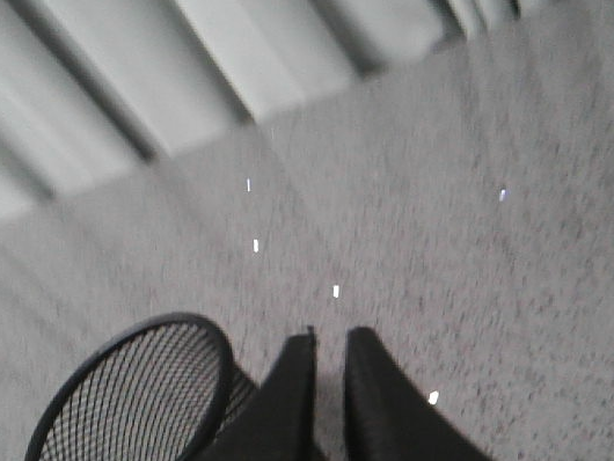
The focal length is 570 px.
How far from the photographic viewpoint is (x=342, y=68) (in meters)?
0.603

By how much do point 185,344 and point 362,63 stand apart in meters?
0.452

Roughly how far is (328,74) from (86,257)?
12.20 inches

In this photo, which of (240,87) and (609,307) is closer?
(609,307)

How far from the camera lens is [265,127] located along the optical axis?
0.610 m

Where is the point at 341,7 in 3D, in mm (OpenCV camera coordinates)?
(36, -232, 588)

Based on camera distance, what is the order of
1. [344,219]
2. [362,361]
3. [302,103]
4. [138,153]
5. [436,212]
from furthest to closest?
[138,153], [302,103], [344,219], [436,212], [362,361]

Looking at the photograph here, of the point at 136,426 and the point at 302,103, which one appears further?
the point at 302,103

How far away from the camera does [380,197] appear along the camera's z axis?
415 mm

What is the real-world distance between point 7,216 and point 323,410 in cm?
64.8

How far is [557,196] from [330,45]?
13.31 inches

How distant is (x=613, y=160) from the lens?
330 millimetres

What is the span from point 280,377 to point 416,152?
0.365 meters

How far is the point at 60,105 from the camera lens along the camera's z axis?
657 mm

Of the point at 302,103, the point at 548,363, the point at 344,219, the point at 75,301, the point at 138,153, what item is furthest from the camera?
the point at 138,153

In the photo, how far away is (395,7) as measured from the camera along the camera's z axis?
0.570 meters

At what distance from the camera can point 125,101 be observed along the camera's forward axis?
2.189ft

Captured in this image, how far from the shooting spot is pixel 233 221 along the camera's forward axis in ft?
1.618

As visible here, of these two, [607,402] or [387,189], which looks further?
[387,189]

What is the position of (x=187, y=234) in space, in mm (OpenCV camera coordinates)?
(-107, 4, 515)

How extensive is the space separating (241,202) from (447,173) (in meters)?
0.196

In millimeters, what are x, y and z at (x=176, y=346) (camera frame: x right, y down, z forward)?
(-59, 52, 260)

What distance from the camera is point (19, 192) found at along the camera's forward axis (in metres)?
0.765
